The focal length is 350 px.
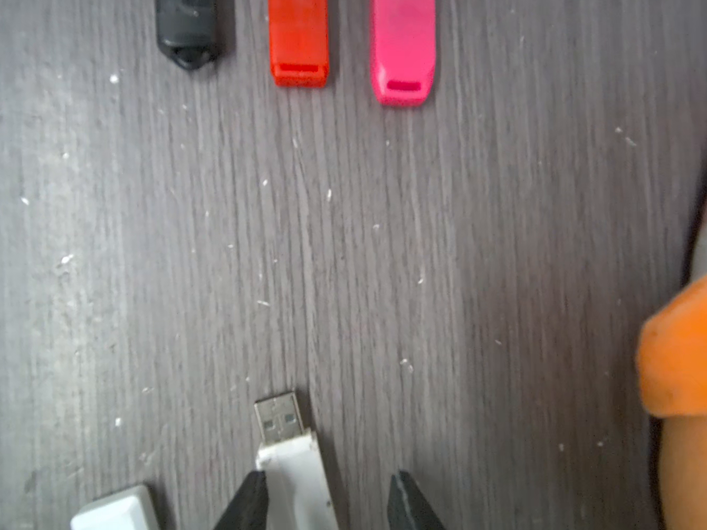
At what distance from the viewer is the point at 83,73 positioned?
0.101 metres

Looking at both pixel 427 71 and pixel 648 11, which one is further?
pixel 648 11

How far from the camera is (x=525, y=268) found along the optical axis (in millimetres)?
121

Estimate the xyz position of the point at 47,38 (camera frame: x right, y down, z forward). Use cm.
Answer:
(-8.8, -6.0, 10.0)

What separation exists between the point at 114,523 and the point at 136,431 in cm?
2.2

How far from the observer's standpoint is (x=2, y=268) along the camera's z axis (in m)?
0.093

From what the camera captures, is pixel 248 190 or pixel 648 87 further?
pixel 648 87

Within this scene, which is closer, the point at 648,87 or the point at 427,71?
the point at 427,71

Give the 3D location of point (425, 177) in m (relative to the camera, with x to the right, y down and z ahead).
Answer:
(0.023, -0.026, 0.117)

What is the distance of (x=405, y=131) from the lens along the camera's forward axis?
117 mm

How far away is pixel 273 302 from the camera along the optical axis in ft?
0.345

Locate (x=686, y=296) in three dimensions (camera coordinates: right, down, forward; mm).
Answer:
(74, 7, 83)

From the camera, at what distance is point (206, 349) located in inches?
3.97

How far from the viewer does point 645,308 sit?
0.128 m

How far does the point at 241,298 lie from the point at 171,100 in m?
0.058

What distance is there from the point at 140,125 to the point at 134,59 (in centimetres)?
1.8

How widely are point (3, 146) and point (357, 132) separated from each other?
10.1 cm

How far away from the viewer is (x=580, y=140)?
0.128 meters

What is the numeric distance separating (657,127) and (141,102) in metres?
0.171

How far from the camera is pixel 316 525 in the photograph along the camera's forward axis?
98mm

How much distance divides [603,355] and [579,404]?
1.8cm
